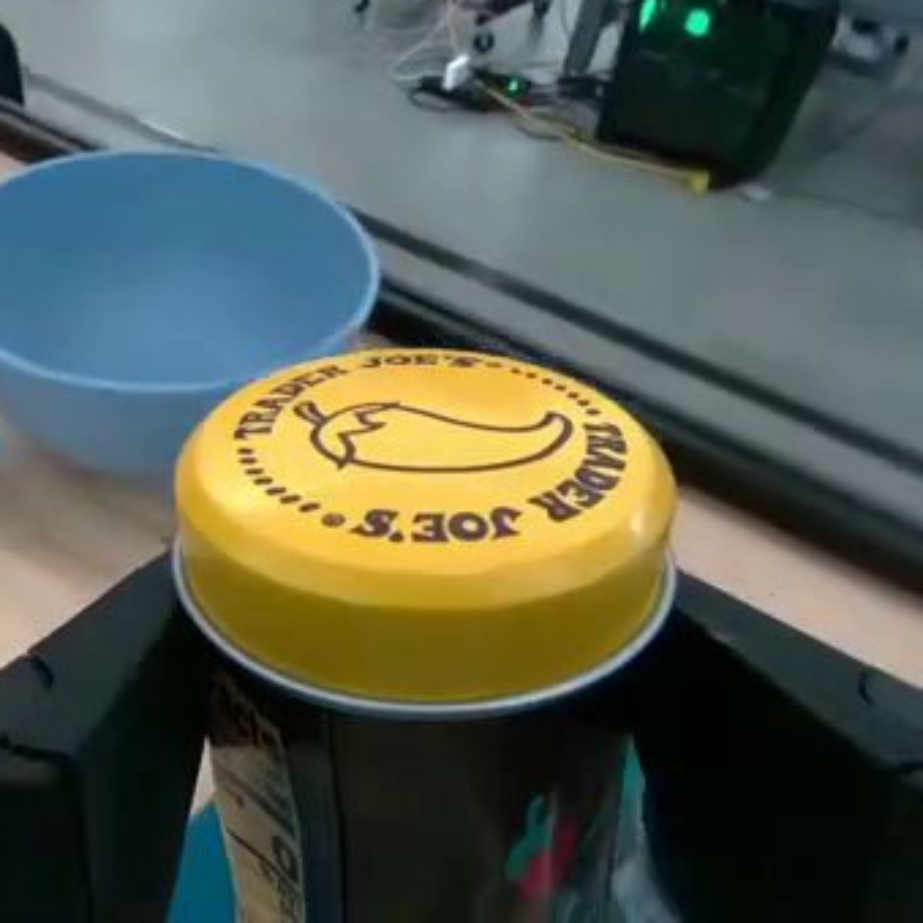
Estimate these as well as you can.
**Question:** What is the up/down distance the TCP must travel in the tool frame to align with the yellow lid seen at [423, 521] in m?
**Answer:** 0.023 meters up

